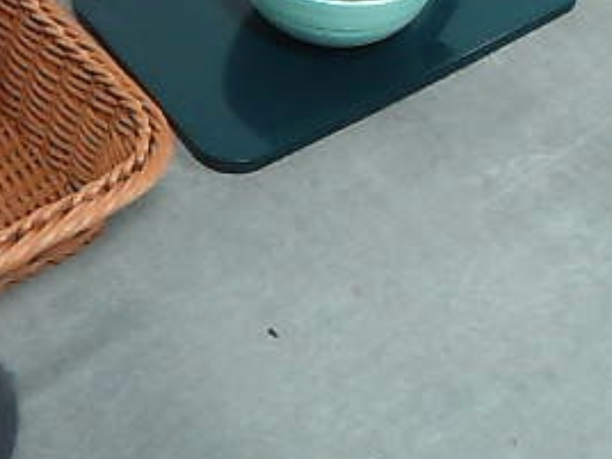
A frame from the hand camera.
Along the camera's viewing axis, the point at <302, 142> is 20.6 inches out.
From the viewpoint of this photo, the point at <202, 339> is 17.9 inches away.
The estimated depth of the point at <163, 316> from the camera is 18.2 inches.
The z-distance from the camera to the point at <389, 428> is 17.1 inches.
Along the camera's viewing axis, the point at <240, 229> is 19.4 inches out.
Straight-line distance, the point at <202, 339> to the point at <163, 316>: 0.8 inches.
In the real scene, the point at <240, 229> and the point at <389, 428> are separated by 4.7 inches, point to point.
